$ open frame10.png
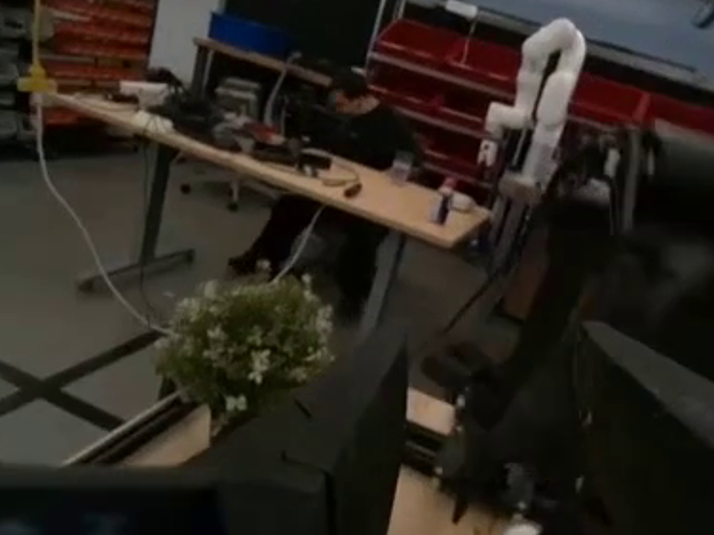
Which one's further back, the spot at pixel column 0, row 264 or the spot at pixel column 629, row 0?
Comparing the spot at pixel column 629, row 0 and the spot at pixel column 0, row 264, the more distant object is the spot at pixel column 629, row 0.
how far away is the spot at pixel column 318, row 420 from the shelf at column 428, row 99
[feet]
The estimated distance from the spot at pixel column 318, row 420 to the shelf at column 428, row 99 is 16.3 ft.
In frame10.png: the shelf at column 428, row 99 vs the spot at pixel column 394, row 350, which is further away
Checking the shelf at column 428, row 99 against the spot at pixel column 394, row 350, the farther from the camera turns out to be the shelf at column 428, row 99.
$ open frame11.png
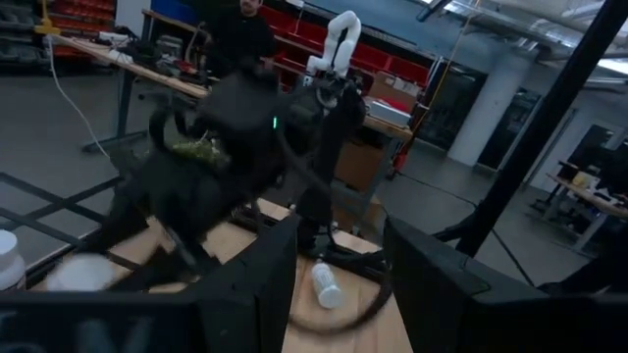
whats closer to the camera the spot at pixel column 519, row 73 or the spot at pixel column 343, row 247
Weighing the spot at pixel column 519, row 73 against the spot at pixel column 343, row 247 for camera distance, the nearer is the spot at pixel column 343, row 247.
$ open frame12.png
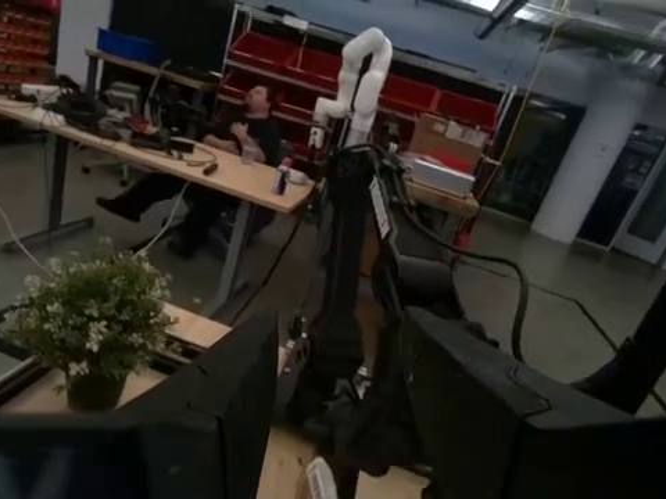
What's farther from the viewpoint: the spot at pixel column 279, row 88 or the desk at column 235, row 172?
Measured from the camera, the farther of the spot at pixel column 279, row 88 and the desk at column 235, row 172 is the spot at pixel column 279, row 88.
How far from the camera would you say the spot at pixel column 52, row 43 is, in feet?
Along the camera's viewing axis, the spot at pixel column 52, row 43 is 14.6 ft out.
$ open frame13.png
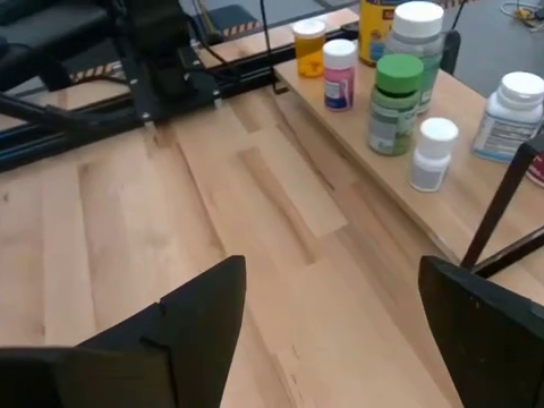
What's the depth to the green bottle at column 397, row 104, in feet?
The camera depth at the green bottle at column 397, row 104 is 1.2 ft.
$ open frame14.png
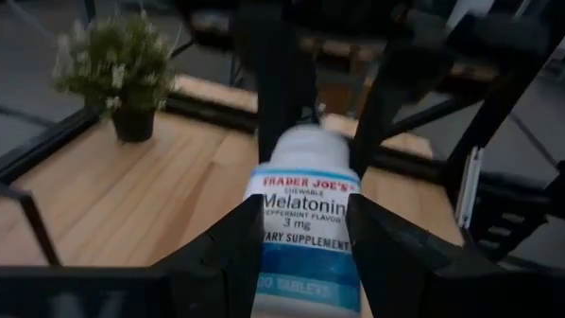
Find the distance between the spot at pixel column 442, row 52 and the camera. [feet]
The range from the camera to the spot at pixel column 442, row 52 is 0.5 ft.
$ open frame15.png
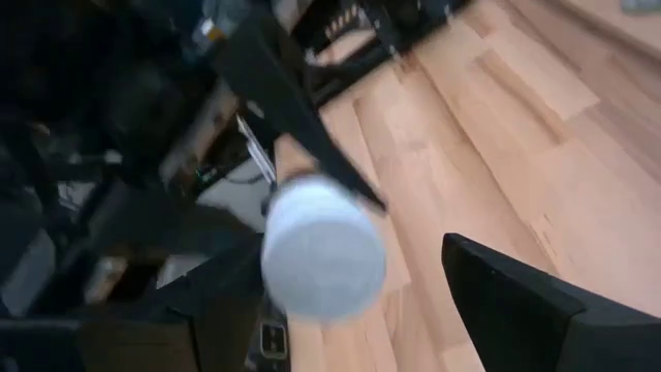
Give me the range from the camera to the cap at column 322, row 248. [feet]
The distance between the camera and the cap at column 322, row 248 comes out to 0.3 ft.
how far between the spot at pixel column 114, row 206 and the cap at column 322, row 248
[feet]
The estimated distance from the cap at column 322, row 248 to the spot at pixel column 114, row 206 is 0.3 ft.
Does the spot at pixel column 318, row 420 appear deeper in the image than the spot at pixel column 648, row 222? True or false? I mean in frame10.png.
False
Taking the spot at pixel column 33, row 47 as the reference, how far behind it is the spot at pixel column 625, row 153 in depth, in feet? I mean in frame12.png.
Along the optical axis, the spot at pixel column 625, row 153 is offset behind the spot at pixel column 33, row 47 by 4.1 ft.
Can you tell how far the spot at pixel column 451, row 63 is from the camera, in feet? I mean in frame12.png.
The camera sees the spot at pixel column 451, row 63 at a depth of 16.8 ft.
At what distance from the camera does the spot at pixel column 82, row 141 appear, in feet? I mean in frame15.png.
The image puts the spot at pixel column 82, row 141 at a depth of 0.4 ft.
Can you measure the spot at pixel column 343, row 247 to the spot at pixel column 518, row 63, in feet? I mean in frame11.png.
Measured in 3D, the distance from the spot at pixel column 343, row 247 to the spot at pixel column 518, row 63 is 19.6 ft.
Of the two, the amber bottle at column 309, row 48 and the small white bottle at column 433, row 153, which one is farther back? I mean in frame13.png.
Checking the amber bottle at column 309, row 48 against the small white bottle at column 433, row 153, the farther from the camera turns out to be the amber bottle.
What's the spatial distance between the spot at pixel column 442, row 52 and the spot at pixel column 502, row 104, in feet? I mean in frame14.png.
A straight line from the spot at pixel column 442, row 52 to the spot at pixel column 502, row 104 would be 1.6 ft long.
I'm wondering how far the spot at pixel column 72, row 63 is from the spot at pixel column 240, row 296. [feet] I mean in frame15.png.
Going straight from the spot at pixel column 240, row 296 to the spot at pixel column 72, row 63 covers 0.3 ft.
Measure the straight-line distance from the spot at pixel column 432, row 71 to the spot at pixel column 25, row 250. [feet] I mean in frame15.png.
The straight-line distance between the spot at pixel column 432, row 71 and the spot at pixel column 25, row 250 is 1.8 ft.
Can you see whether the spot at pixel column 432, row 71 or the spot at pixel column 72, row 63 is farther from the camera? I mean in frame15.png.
Ranking the spot at pixel column 432, row 71 and the spot at pixel column 72, row 63 by depth, the farther comes out as the spot at pixel column 432, row 71.
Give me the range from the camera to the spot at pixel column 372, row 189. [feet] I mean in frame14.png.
Measured from the camera, the spot at pixel column 372, row 189 is 2.0 ft away.
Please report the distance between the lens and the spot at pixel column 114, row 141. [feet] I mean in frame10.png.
From the lens, the spot at pixel column 114, row 141 is about 17.2 ft away.
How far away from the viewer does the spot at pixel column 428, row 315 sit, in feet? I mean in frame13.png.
The image puts the spot at pixel column 428, row 315 at a depth of 0.3 ft.
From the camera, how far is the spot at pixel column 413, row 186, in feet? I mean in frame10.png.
The spot at pixel column 413, row 186 lies at roughly 9.4 ft from the camera.
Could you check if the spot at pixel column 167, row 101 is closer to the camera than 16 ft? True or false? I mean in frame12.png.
True
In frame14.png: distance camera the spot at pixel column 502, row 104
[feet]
The range from the camera to the spot at pixel column 502, row 104 is 1.7 ft.
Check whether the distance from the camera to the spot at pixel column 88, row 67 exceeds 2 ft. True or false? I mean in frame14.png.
False
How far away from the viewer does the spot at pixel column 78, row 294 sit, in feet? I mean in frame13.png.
The spot at pixel column 78, row 294 sits 1.3 ft from the camera.
